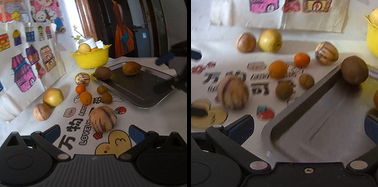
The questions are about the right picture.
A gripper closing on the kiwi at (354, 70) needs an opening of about 54 mm.
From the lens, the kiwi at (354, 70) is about 314 mm away.
